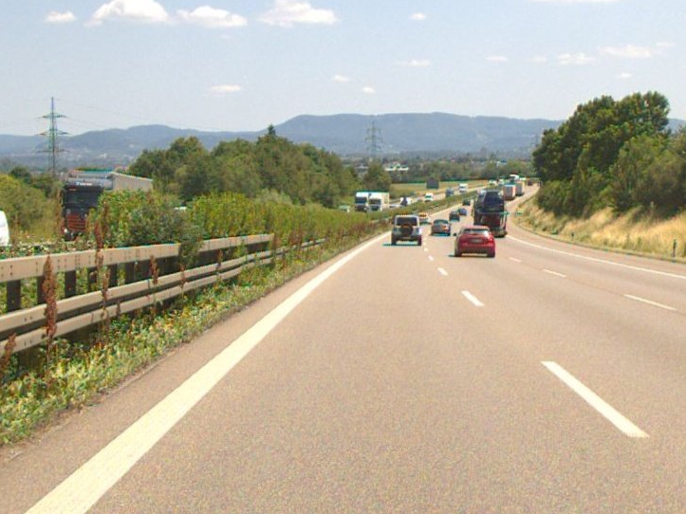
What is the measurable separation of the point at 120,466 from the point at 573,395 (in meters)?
5.47

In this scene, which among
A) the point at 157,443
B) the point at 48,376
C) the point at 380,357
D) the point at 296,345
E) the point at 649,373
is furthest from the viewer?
the point at 296,345

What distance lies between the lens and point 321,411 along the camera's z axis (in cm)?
1268

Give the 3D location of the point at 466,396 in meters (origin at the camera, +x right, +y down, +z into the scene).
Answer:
(1.11, 1.20, 13.76)

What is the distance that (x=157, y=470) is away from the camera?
9.60 m

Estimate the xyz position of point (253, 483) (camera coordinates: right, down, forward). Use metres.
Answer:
(-0.52, 1.28, 9.15)

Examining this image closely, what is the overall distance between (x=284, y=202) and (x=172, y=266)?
24762 mm

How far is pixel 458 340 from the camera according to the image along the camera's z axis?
805 inches

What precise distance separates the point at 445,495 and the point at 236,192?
2581 cm

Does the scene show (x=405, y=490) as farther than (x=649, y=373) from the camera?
No

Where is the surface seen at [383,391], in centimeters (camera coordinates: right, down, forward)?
(38, 118, 1416)

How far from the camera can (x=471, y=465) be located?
9.92 m

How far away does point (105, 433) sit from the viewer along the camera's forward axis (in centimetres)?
1121

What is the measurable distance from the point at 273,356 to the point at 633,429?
6.83 m

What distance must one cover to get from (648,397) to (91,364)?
16.7ft

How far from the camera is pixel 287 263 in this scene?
130 feet

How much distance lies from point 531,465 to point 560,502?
4.31 ft

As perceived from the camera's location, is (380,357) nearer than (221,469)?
No

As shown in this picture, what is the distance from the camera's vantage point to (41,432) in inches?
435

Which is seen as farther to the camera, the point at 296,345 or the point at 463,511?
the point at 296,345

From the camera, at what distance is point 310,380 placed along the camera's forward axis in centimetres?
1513

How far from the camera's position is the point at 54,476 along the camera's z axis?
30.6 ft

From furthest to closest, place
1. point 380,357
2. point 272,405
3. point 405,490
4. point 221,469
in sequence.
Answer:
point 380,357 → point 272,405 → point 221,469 → point 405,490
